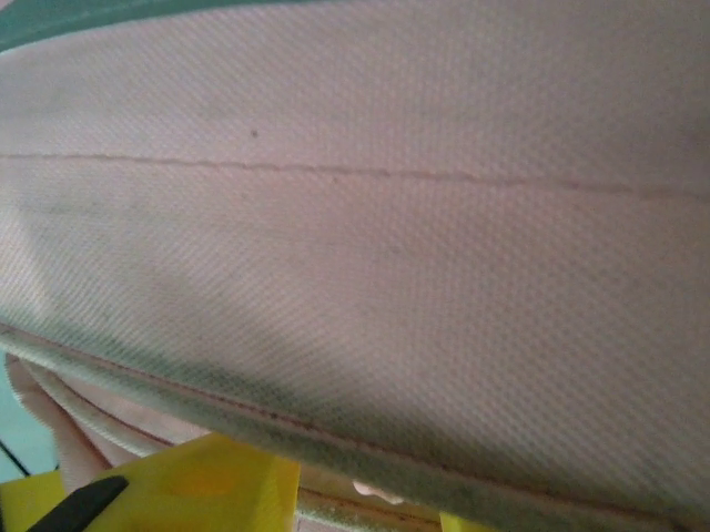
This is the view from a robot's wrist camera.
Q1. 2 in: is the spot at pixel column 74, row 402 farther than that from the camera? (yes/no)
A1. Yes

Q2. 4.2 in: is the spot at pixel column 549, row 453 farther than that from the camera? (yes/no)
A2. No

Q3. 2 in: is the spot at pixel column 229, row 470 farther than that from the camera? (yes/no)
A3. Yes

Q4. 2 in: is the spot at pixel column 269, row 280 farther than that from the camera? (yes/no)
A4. Yes

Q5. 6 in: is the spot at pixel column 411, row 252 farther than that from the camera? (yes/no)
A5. No

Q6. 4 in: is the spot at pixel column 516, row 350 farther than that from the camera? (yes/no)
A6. No

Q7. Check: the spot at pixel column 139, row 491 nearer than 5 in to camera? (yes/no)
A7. Yes

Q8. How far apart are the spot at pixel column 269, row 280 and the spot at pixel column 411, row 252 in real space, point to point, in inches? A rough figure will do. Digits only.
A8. 1

